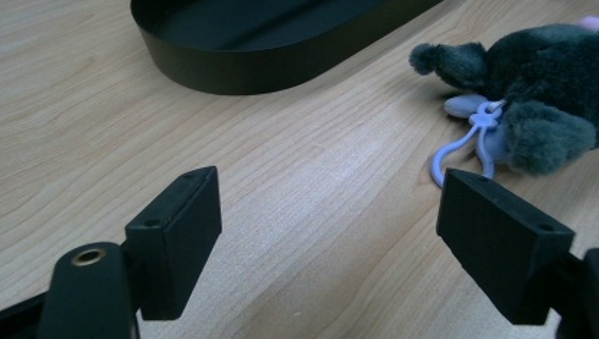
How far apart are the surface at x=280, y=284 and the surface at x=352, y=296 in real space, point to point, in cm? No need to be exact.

3 centimeters

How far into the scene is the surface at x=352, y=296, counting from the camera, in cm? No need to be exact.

12 centimeters

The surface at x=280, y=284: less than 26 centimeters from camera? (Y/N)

Y

